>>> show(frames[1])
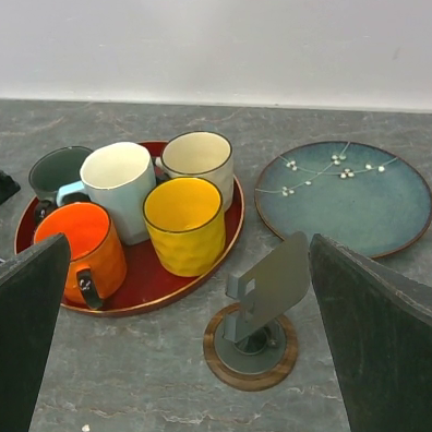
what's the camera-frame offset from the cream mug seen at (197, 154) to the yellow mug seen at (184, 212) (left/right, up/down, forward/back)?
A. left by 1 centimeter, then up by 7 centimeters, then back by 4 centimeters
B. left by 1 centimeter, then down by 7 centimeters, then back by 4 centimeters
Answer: B
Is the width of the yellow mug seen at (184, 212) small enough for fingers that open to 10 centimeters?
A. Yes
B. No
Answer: A
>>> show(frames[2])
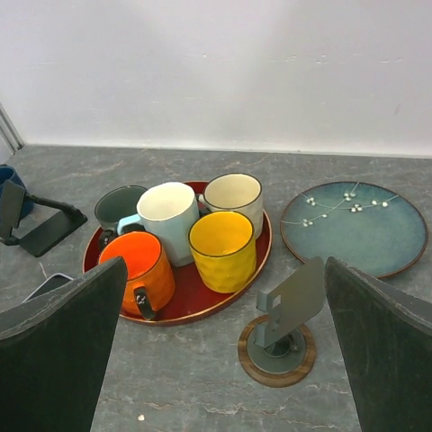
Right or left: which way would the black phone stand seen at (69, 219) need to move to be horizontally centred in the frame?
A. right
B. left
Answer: A
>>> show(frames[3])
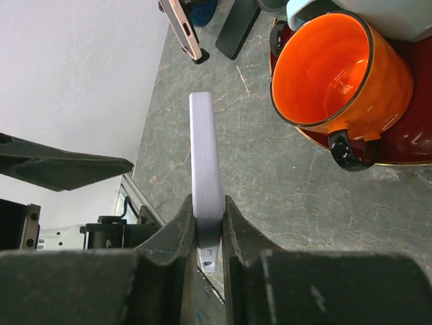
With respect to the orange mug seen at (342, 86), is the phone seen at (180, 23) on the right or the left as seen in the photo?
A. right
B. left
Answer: B
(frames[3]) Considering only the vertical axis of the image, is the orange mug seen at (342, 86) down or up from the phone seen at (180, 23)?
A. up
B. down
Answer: B
